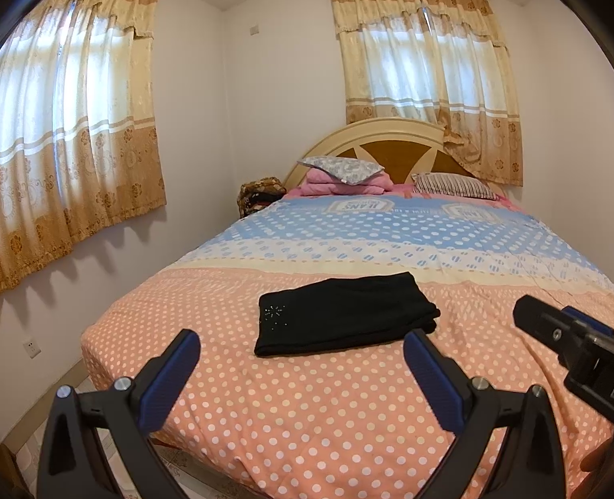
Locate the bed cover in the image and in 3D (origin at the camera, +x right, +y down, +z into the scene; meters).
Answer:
[307,408], at (0.002, 0.195, 0.258)

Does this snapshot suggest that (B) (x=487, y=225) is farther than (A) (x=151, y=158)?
No

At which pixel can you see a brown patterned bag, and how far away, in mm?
[261,191], 1791 mm

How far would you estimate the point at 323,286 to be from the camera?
45.7cm

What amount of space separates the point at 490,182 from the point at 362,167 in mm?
1088

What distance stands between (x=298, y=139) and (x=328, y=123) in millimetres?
290

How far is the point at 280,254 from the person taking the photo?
2.324 ft

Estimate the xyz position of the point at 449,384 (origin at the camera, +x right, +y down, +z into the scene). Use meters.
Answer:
(0.048, 0.045, 0.063)

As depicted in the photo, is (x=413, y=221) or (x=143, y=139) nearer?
(x=413, y=221)

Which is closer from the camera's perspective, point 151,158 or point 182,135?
point 151,158

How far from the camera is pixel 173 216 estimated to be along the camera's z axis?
1518 mm

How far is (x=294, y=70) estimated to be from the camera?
1.70 meters

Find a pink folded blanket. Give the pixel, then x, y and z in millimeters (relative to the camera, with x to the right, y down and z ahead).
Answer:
(331,188), at (148, -374, 1471)

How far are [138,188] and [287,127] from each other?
1303 mm

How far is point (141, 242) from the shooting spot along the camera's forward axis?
126.6 cm

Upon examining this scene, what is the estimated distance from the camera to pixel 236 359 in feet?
1.12

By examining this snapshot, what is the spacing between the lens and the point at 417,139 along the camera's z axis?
159.3cm

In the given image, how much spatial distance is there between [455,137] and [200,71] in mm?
2097

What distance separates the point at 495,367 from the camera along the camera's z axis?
0.794ft

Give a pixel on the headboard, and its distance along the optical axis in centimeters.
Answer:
[387, 147], 169.0 centimeters

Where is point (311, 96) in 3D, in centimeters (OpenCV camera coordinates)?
(4.1, -127.5, 176.1)
